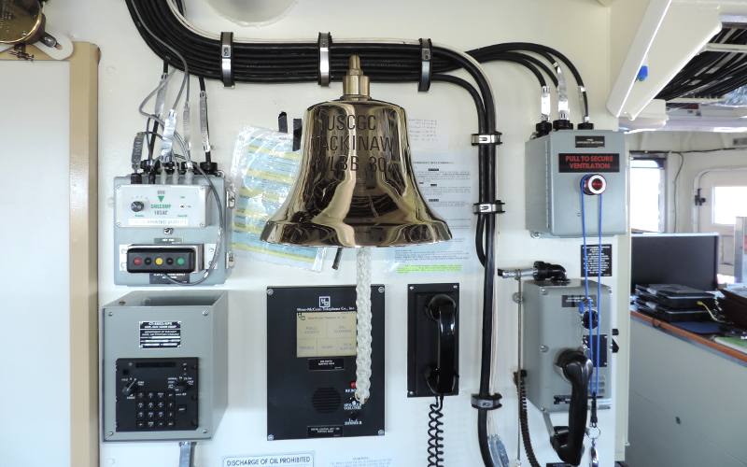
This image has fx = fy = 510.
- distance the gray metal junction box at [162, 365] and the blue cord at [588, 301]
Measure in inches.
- 28.1 inches
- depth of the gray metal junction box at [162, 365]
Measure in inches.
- 32.4 inches
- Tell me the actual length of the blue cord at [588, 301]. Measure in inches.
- 15.0 inches
